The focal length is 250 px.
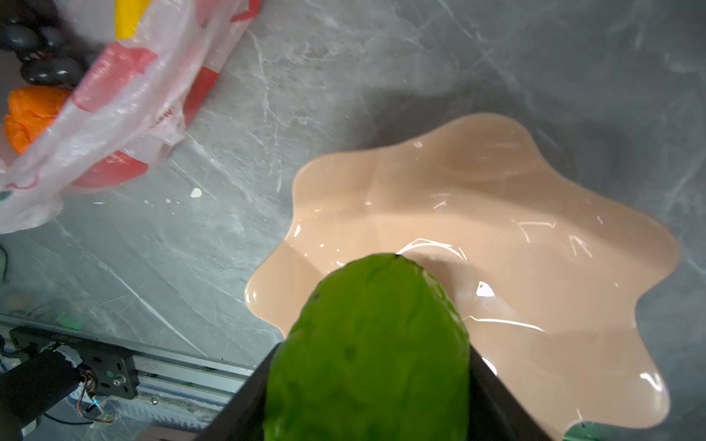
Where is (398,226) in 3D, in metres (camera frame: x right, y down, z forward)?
(0.024, 0.010, 0.195)

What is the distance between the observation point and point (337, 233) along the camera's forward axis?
0.612 ft

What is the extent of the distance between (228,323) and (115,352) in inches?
7.23

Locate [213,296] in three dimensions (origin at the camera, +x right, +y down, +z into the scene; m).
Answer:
(-0.170, 0.086, 0.270)

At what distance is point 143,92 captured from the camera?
128mm

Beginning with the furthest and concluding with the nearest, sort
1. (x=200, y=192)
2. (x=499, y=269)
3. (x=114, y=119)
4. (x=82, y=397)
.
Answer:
(x=82, y=397) > (x=200, y=192) > (x=499, y=269) > (x=114, y=119)

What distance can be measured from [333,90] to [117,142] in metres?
0.139

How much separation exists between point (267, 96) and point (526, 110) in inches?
7.60

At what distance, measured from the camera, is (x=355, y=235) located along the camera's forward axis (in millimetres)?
194

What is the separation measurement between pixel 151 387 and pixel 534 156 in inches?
19.41

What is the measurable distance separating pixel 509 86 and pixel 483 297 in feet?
0.483

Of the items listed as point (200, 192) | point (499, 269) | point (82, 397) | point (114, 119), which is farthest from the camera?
point (82, 397)

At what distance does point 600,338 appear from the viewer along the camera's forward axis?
0.152 metres

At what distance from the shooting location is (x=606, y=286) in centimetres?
14.3

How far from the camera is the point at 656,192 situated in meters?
0.166

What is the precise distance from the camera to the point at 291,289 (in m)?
0.186

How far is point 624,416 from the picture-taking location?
0.142 metres

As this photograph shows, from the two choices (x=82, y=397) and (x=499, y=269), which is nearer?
(x=499, y=269)

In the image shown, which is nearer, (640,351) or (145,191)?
(640,351)

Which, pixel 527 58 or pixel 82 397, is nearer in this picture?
pixel 527 58

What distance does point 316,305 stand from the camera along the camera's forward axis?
7.2 centimetres

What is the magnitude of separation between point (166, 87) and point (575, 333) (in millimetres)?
287

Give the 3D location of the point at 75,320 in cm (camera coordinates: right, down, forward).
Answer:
(-39.0, 13.4, 32.8)
